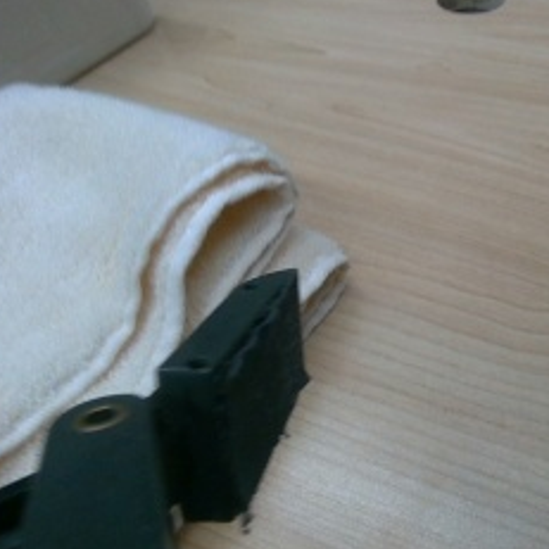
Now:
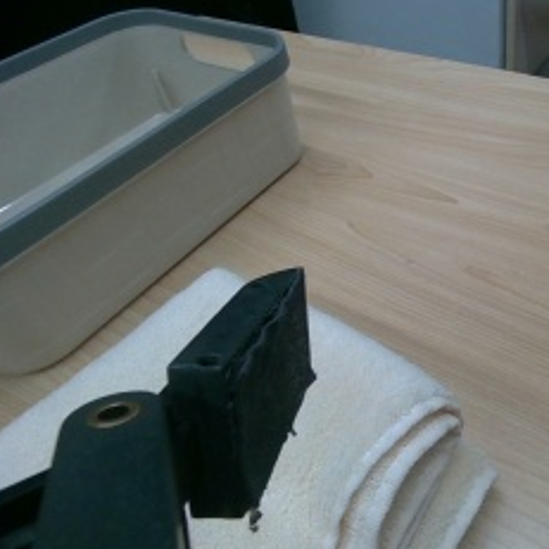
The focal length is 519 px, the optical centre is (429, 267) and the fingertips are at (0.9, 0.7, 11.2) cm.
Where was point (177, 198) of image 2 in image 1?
out of view
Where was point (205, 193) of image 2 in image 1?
[25, 41]
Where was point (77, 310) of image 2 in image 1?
out of view
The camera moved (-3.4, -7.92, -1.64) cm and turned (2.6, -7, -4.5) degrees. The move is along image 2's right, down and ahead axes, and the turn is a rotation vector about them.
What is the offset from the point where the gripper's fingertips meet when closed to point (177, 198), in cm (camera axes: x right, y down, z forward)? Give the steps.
Match in image 1: out of view, so can't triangulate
Depth ≈ 31.0 cm
Right of the camera ≈ -15.2 cm
Down from the camera ≈ -4.2 cm
Offset = (right, down, depth) - fingertips = (-15.2, -4.2, 31.0) - (0.9, 0.7, 11.2) = (-16.1, -4.9, 19.8) cm
Between the fingers? no
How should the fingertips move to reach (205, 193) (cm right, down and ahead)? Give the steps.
Match in image 1: (25, 41)
Lens distortion: small
Without the rotation = (25, 41) rotated by (-2.6, 7, 4.5) degrees = (140, 59)
Parallax in y = 59 - 193 = -134 px
Pixels from centre = 59 - 267 = -208 px
Depth = (focal length × move down - pixels from centre × move ahead) / parallax = (519 × (-7.92) - (-208) × (-1.64)) / (-134) = (-4110.48 - 341.12) / (-134) = -4451.6 / (-134) = 33.2 cm
Right of the camera = (x - centre x) × depth / focal length = (205 - 429) × 33.2 / 519 = -14.3 cm
Down from the camera = (y - centre y) × depth / focal length = (193 - 267) × 33.2 / 519 = -4.7 cm
Offset = (right, down, depth) - fingertips = (-14.3, -4.7, 33.2) - (0.9, 0.7, 11.2) = (-15.2, -5.4, 22.0) cm
Between the fingers? no
